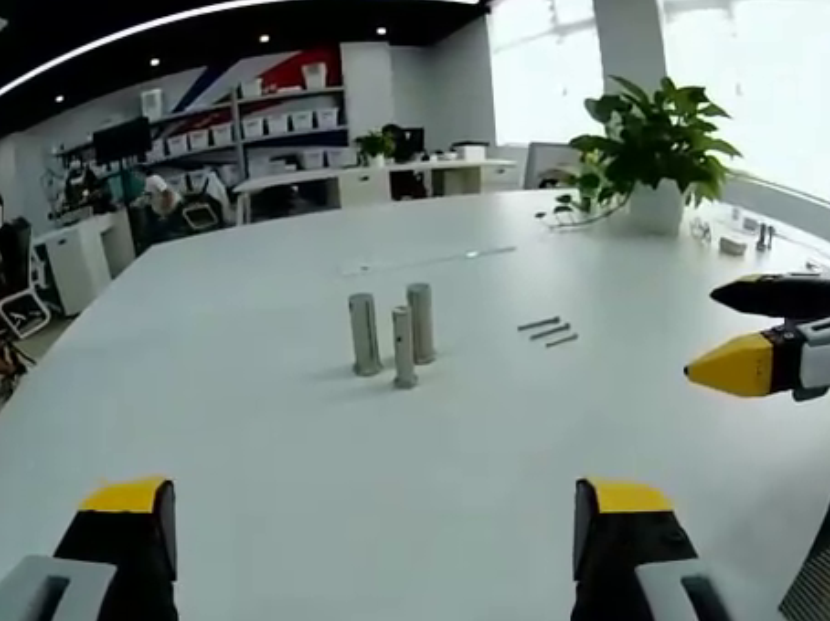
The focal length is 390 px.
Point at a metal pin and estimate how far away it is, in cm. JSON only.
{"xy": [417, 291], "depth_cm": 29.8}
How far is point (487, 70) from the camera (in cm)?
383.1
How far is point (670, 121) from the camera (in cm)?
55.5
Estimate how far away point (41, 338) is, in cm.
232.0
